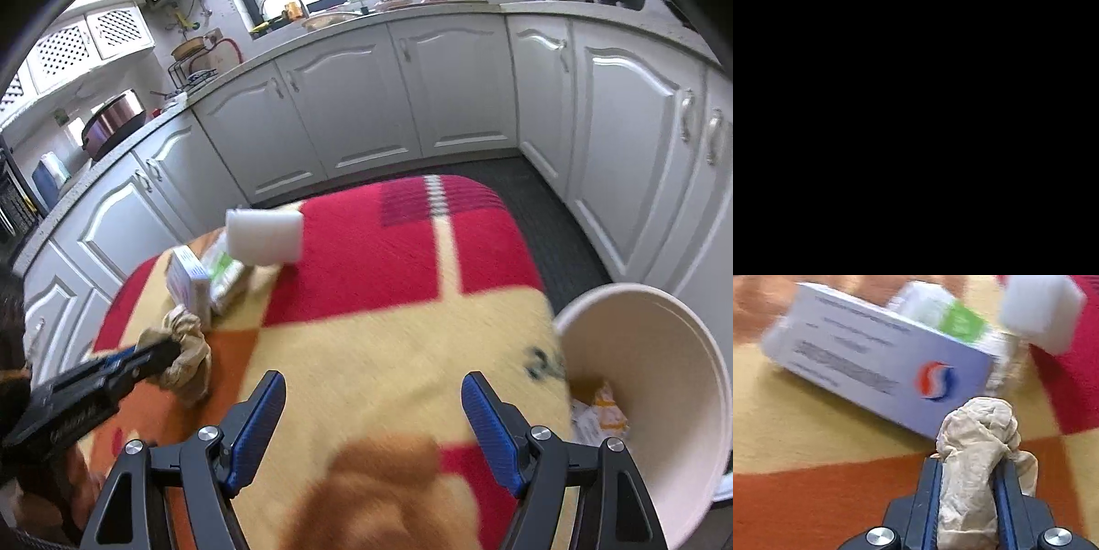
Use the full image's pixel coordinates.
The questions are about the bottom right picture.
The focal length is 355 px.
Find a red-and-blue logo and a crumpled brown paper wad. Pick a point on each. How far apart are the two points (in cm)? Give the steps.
Red-and-blue logo: at (936, 381), depth ≈ 15.0 cm
Crumpled brown paper wad: at (978, 471), depth ≈ 10.7 cm
Offset in the image plane ≈ 3.3 cm
Depth offset = 15.0 - 10.7 = 4.3 cm
Distance = √(offset in the image plane² + depth offset²) = √(3.3² + 4.3²) = 5.4 cm
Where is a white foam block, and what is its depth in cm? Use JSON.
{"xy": [1044, 313], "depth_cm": 16.6}
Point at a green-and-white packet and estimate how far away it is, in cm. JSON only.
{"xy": [955, 318], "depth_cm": 19.0}
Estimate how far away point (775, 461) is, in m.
0.15
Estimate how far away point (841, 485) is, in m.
0.15
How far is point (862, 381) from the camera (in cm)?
15.5
